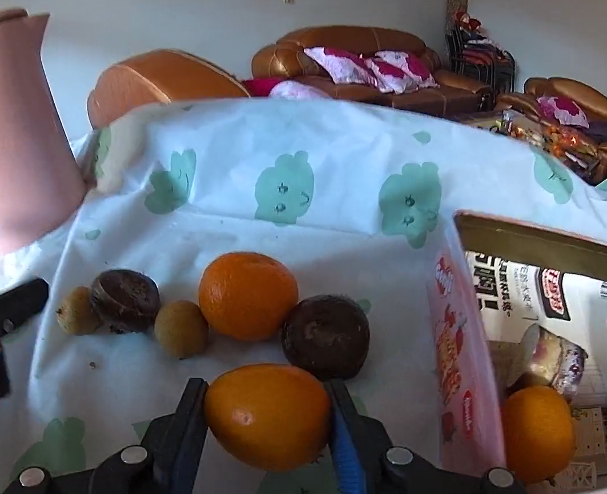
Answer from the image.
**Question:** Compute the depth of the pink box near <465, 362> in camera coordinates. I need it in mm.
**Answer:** Approximately 119 mm.

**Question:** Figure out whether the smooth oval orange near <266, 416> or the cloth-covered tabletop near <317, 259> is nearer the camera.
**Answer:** Looks like the smooth oval orange.

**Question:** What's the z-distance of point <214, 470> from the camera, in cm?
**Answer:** Maybe 11.1 cm.

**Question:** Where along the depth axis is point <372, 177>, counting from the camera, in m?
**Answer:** 0.236 m or so.

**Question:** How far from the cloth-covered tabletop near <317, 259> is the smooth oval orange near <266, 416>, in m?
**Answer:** Just about 0.126 m.

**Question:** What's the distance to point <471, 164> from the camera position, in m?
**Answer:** I'd say 0.224 m.

